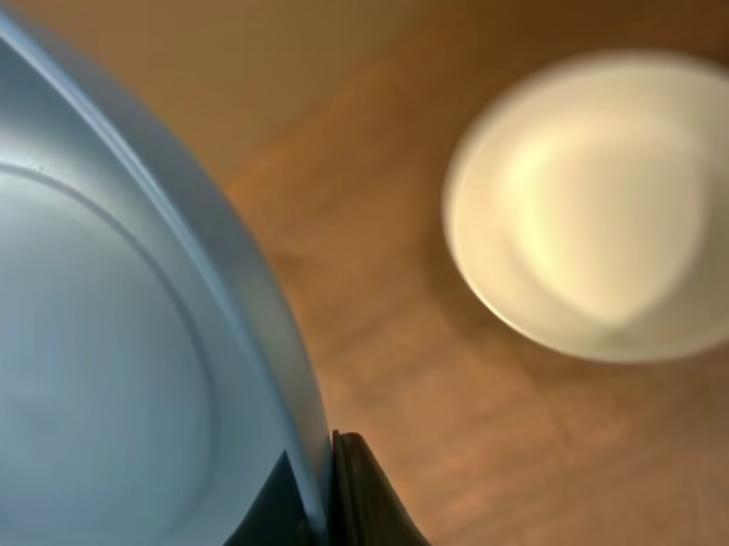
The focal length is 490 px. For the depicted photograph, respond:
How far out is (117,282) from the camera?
0.369 ft

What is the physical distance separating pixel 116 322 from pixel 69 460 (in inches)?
1.71

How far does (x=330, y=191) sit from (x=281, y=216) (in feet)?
0.182

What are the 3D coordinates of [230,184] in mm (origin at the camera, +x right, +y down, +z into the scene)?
(-145, -96, 523)

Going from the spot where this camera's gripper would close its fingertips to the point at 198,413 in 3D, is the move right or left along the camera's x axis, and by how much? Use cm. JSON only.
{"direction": "left", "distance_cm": 3.4}

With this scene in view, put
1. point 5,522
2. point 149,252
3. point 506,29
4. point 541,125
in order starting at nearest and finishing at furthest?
point 149,252
point 5,522
point 541,125
point 506,29

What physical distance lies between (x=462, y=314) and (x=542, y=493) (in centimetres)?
13.5

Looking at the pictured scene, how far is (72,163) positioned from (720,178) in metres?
0.393

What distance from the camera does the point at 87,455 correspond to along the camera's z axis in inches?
4.91

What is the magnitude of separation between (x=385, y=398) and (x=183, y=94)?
1.005ft

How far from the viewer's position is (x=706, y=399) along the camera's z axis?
0.318 metres

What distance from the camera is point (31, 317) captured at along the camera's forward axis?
118mm

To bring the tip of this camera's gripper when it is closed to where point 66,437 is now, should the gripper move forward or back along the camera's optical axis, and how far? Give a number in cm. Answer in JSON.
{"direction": "forward", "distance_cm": 3.0}

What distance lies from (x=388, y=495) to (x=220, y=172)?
489 millimetres

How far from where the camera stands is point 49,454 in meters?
0.126

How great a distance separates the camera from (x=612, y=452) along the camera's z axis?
328 mm

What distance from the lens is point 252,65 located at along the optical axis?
42.4cm

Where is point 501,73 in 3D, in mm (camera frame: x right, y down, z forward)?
(120, -176, 438)

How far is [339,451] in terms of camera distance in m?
0.080

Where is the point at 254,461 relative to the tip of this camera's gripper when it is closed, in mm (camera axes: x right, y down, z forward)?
(-20, 10, 20)

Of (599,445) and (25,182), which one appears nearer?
(25,182)

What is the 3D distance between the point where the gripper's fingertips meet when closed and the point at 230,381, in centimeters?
3.1

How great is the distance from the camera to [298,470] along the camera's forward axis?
0.070 m

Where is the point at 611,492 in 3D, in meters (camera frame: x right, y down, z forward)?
(0.157, 0.140, 0.322)

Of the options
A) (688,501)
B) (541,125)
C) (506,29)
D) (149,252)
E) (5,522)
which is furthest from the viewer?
(506,29)

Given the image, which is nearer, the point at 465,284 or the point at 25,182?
the point at 25,182
